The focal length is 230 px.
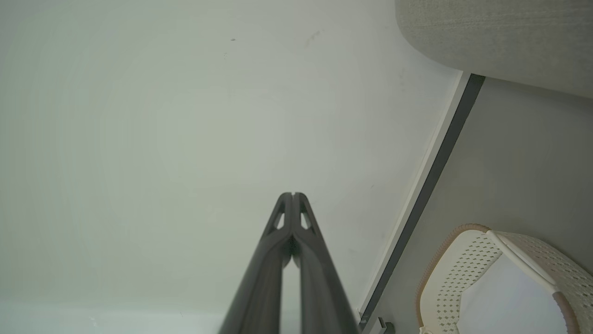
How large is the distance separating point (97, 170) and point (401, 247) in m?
0.982

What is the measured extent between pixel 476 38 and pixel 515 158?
38.0 cm

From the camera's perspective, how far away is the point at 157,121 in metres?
0.539

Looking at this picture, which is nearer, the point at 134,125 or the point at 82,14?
the point at 82,14

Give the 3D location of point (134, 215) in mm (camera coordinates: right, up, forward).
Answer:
(-488, -96, 676)

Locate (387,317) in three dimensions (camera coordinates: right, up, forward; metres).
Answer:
(0.382, -0.551, 0.909)

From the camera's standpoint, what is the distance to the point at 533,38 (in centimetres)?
16.1

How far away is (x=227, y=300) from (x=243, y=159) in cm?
65.1

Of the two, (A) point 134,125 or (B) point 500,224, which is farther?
(A) point 134,125

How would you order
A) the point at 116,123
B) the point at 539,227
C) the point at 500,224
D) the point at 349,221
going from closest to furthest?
the point at 539,227 → the point at 500,224 → the point at 116,123 → the point at 349,221

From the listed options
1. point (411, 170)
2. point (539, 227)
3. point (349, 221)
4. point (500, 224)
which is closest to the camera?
point (539, 227)

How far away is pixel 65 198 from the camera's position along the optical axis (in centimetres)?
62.2

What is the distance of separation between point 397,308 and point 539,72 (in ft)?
2.894

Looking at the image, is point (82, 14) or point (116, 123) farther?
point (116, 123)

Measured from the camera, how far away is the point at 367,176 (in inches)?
25.87

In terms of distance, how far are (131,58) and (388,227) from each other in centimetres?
84.7

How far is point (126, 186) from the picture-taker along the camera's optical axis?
62.2 centimetres

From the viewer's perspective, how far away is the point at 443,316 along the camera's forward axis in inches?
19.85

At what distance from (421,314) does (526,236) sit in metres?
0.273

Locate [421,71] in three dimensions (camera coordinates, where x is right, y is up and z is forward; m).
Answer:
(0.298, 0.264, 0.517)

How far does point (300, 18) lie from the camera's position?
45.1cm

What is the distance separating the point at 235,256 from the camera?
79.6 centimetres

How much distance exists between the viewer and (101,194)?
0.628m
